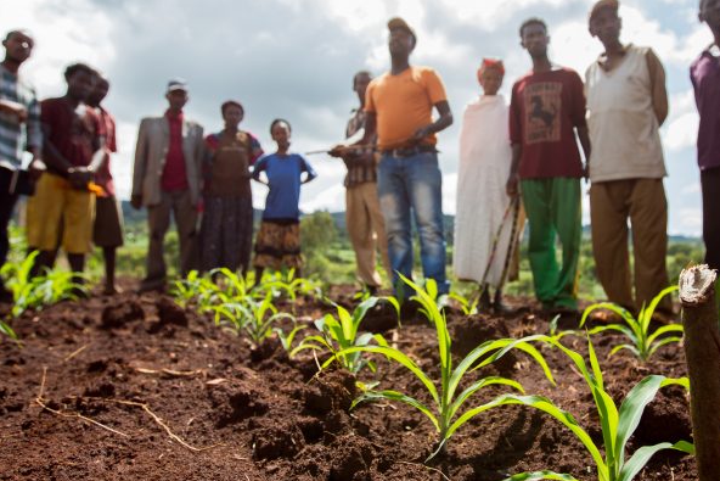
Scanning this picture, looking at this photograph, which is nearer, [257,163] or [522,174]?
[522,174]

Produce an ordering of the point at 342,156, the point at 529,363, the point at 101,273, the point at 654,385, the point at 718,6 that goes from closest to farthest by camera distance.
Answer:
the point at 654,385 → the point at 529,363 → the point at 718,6 → the point at 342,156 → the point at 101,273

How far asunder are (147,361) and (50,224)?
2.98m

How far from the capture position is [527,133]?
3.91m

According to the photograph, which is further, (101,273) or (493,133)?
(101,273)

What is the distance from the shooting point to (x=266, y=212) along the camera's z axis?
652 cm

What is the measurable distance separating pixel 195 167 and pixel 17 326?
3045mm

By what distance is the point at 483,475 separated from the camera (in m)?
1.67

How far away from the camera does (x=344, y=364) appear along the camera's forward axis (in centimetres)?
231

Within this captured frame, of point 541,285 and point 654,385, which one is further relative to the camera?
point 541,285

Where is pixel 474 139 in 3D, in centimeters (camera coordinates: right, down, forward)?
(96, -83, 453)

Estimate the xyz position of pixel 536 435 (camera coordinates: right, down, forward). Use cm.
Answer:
(59, 63, 184)

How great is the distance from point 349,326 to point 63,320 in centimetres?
233

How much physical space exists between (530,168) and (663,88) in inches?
40.2

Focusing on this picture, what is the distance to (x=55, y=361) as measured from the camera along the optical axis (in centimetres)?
288

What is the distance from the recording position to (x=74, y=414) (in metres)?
2.24

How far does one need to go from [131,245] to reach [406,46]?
11.3 meters

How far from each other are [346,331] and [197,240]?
183 inches

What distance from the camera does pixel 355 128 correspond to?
239 inches

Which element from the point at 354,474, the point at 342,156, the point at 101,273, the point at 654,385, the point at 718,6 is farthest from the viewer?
the point at 101,273

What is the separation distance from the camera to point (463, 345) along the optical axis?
2.45 m

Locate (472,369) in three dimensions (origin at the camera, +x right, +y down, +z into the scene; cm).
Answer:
(42, 47, 208)

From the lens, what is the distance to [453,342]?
2461 mm
